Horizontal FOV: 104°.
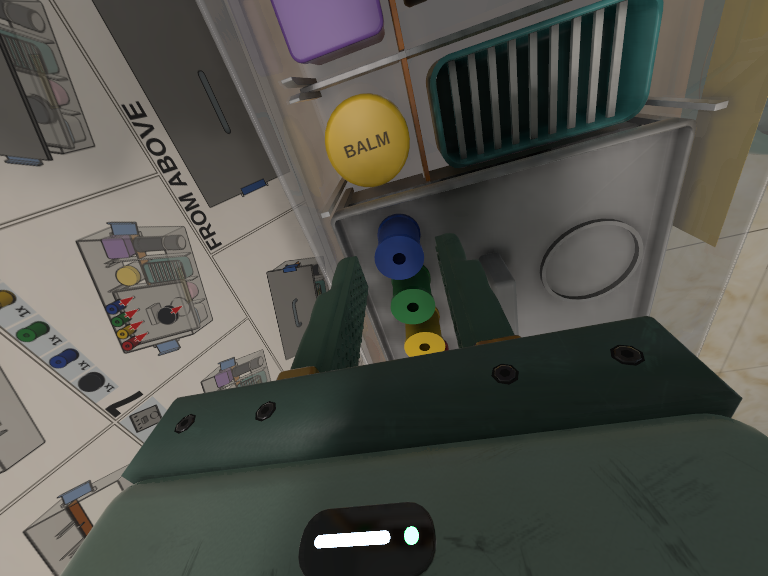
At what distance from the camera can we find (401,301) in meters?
0.187

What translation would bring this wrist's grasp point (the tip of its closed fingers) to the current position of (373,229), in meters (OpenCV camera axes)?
(-0.015, -0.026, 0.046)

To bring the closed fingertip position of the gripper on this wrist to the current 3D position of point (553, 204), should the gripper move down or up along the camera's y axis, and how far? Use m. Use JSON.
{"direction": "up", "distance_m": 0.038}

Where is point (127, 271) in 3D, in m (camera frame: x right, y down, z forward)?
(-0.132, -0.009, 0.156)

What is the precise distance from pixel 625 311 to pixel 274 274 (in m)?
0.266

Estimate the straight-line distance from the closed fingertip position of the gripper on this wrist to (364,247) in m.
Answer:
0.059

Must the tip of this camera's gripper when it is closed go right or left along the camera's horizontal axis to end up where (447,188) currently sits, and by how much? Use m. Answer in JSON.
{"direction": "right", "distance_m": 0.028}

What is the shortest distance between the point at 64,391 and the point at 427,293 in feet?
0.613

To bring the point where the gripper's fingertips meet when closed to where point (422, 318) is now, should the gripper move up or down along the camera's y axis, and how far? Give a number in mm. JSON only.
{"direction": "down", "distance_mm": 32}

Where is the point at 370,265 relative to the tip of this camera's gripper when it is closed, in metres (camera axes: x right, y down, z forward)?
(-0.017, -0.003, 0.061)

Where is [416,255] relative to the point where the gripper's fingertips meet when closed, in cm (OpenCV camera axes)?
(1.0, -0.6, 1.7)

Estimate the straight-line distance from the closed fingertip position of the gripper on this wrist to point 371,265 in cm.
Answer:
6.3

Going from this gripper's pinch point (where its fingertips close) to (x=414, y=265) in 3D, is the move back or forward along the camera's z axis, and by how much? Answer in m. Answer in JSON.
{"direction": "forward", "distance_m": 0.021}

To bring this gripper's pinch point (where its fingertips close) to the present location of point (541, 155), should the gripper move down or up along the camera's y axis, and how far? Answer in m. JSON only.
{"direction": "up", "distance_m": 0.061}

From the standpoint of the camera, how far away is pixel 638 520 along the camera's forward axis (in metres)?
0.035

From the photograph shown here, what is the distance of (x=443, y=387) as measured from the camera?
0.058 meters

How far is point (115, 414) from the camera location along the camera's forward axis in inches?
6.28

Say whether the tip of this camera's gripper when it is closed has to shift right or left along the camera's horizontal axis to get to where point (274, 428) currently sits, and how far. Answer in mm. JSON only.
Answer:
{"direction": "left", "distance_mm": 30}

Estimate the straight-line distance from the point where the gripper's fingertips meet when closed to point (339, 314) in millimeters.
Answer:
52
